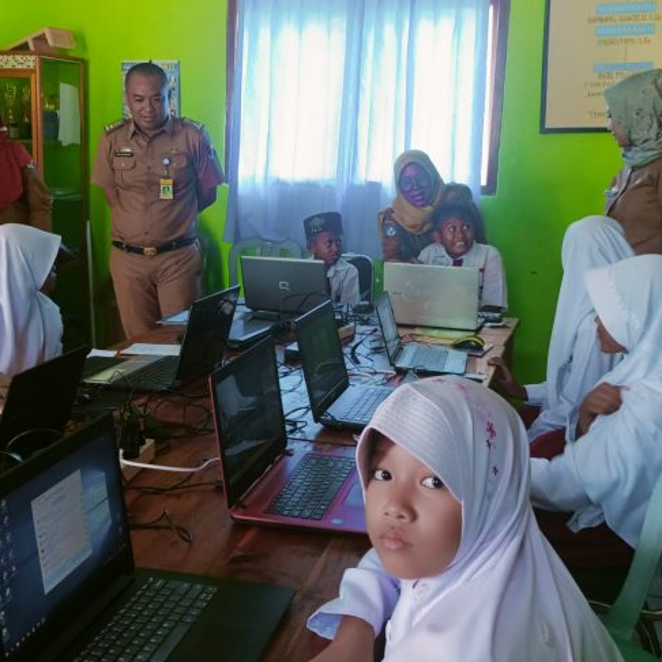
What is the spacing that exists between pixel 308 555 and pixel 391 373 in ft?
3.98

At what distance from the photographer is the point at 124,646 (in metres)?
1.09

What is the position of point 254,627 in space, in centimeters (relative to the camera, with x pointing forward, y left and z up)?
(116, 11, -41)

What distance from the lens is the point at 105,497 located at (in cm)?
120

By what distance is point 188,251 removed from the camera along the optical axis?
4.24 metres

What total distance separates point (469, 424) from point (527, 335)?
3.49 m

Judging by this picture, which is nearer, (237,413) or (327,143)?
(237,413)

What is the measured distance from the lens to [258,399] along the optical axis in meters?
1.69

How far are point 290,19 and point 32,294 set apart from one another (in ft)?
7.80

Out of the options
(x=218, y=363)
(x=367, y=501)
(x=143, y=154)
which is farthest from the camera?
(x=143, y=154)

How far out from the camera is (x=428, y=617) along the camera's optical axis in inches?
35.2

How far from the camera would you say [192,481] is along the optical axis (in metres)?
1.69

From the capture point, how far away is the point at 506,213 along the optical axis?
4.25 metres

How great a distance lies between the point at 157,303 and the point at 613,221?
240 cm

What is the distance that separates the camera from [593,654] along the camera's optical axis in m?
0.92

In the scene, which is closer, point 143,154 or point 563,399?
point 563,399

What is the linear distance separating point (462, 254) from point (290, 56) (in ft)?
4.72

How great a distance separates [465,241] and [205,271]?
5.29 feet

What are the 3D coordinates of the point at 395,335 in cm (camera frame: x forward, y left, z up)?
(282, -22, -2)

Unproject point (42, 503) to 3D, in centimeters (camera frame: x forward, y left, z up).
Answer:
(104, 37, -22)

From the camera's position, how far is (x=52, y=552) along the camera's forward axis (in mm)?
1065

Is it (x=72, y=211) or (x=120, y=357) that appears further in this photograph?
(x=72, y=211)

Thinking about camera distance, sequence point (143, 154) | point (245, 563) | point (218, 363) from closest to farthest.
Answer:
point (245, 563), point (218, 363), point (143, 154)
